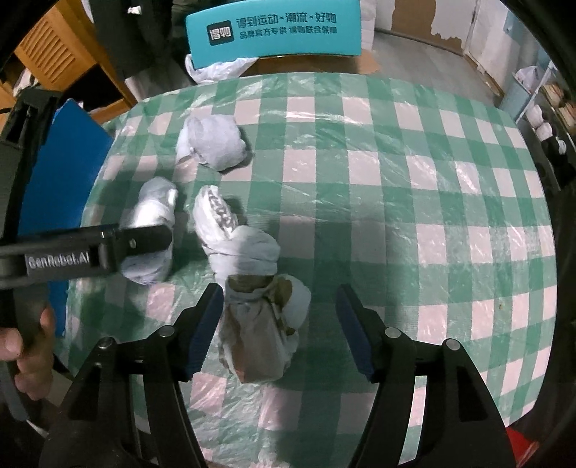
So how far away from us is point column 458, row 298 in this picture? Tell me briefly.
About 5.4 inches from the camera.
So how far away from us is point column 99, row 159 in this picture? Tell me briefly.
About 9.1 inches from the camera.
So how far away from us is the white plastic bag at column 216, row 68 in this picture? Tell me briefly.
About 13.8 inches from the camera.
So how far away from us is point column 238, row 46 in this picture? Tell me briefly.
About 12.5 inches from the camera.
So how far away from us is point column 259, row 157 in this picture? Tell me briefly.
About 8.0 inches from the camera.
